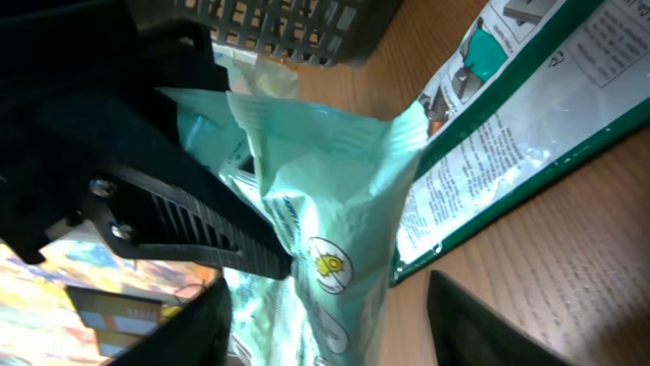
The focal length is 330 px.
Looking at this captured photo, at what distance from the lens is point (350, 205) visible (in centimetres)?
7.2

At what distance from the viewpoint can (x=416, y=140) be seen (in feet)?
0.227

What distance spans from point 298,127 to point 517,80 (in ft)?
0.507

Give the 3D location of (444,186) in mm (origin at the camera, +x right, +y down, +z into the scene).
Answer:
(80, 4, 216)

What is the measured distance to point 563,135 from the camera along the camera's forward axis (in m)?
0.149

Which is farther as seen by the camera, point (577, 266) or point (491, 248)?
point (491, 248)

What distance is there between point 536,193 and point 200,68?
0.170 metres

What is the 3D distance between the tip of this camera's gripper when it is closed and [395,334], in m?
0.182

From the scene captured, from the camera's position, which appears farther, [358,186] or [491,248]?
[491,248]

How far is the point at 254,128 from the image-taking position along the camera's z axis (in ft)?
0.273

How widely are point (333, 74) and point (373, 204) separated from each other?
0.498m

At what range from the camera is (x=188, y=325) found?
0.070 m

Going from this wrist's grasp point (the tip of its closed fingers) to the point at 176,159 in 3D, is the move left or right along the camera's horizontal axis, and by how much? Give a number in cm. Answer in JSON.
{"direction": "left", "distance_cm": 4.1}

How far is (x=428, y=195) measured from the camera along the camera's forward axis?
0.228 meters

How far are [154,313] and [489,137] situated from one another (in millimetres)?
1678

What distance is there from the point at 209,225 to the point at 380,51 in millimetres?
350

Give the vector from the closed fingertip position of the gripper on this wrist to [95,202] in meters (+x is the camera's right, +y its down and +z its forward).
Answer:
(-0.074, -0.028, 0.012)

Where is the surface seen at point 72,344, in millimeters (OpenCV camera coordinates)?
(-1644, 1074, 2149)

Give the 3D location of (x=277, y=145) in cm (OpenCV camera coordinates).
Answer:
(-1.1, -0.9, 8.1)

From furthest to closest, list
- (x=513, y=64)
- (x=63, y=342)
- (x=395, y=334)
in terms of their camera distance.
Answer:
(x=63, y=342), (x=395, y=334), (x=513, y=64)

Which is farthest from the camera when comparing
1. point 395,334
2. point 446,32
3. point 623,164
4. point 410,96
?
point 410,96

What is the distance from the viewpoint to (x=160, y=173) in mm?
89

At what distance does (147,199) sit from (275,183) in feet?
0.178

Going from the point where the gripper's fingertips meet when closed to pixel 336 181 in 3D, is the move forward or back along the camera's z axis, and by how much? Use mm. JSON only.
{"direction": "back", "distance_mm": 21}

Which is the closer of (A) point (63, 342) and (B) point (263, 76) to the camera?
(B) point (263, 76)

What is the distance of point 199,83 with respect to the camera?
116 millimetres

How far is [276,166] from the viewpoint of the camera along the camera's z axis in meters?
0.080
